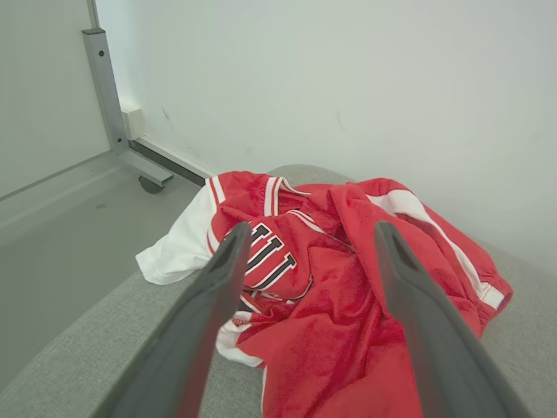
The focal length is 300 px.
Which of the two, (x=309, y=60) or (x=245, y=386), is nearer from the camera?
(x=245, y=386)

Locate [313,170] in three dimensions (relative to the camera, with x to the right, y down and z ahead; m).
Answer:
(0.061, -0.066, 0.516)

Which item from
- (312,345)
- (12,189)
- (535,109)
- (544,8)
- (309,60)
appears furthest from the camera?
(12,189)

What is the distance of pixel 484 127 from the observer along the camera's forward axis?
0.468m

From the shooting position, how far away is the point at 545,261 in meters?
0.499

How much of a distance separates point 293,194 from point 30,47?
642 mm

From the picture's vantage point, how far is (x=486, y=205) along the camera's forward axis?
1.697 ft

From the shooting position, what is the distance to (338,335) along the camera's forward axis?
0.700 feet

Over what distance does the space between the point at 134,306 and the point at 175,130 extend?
672 millimetres

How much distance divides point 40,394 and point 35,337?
1.470 ft

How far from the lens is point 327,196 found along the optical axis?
0.300m

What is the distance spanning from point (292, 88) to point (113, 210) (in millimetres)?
582

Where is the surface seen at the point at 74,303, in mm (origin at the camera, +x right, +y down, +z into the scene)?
(-416, 194, 625)

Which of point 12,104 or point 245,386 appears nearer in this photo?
point 245,386

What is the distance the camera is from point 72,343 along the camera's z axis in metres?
0.251

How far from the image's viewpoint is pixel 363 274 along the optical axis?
242 mm

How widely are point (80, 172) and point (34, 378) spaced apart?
0.753m

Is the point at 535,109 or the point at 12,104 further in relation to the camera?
the point at 12,104

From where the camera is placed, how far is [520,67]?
409mm

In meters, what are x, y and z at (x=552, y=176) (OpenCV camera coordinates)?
(0.455, -0.055, 0.442)

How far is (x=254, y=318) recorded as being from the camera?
0.228 m

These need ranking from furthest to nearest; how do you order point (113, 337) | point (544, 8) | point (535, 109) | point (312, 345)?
point (535, 109) > point (544, 8) > point (113, 337) > point (312, 345)

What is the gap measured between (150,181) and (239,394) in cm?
74.5
